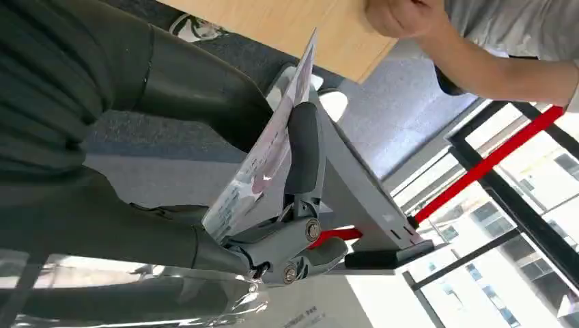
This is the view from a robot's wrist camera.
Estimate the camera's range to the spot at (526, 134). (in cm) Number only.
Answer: 107.1
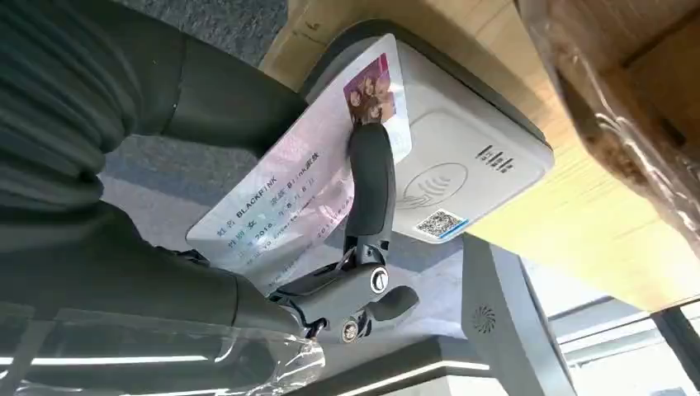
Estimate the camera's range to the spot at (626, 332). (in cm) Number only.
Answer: 265.7
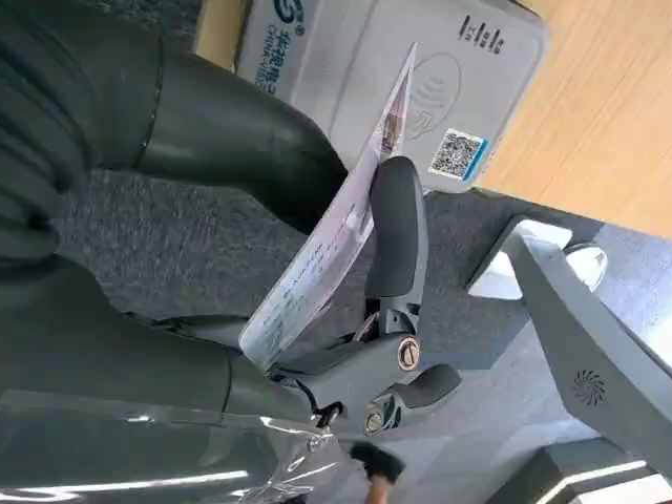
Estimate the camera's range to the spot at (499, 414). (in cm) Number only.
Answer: 220.9
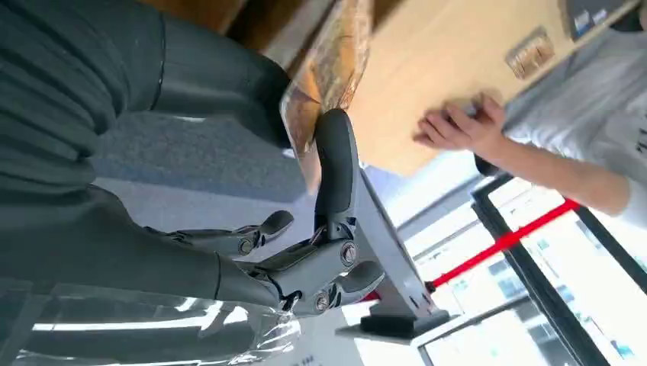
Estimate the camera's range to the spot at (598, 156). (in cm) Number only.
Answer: 78.2
